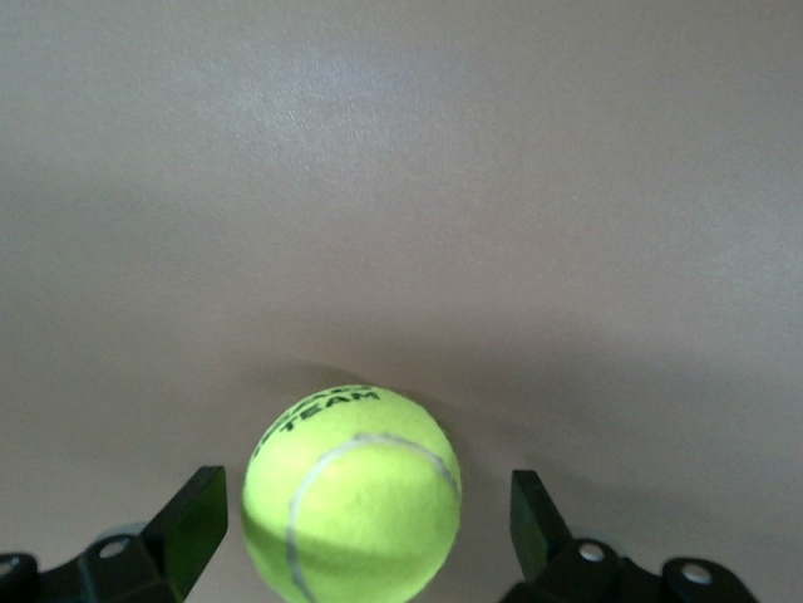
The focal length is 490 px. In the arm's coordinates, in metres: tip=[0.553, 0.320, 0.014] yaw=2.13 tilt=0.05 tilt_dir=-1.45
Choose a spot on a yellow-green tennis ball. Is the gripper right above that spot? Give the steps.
Yellow-green tennis ball: pixel (353, 486)
Going straight down, the gripper lands at: (372, 480)
Gap right in the picture ~ -0.001 m
Gap up in the picture ~ 0.013 m
Picture right, in the arm's axes = (cos(yaw), sin(yaw)) = (cos(2.13), sin(2.13)) = (-0.531, 0.848)
Picture up, in the arm's axes = (-sin(yaw), cos(yaw)) = (-0.848, -0.531)
Move = gap right * picture right + gap up * picture up = -0.001 * (-0.531, 0.848) + 0.013 * (-0.848, -0.531) = (-0.010, -0.008) m
Target = tip + move = (0.553, 0.320) + (-0.010, -0.008) = (0.543, 0.312) m
Distance to move = sqrt((-0.010)**2 + (-0.008)**2) = 0.013 m
Lined up (within 0.02 m)? 0.013 < 0.02, so yes
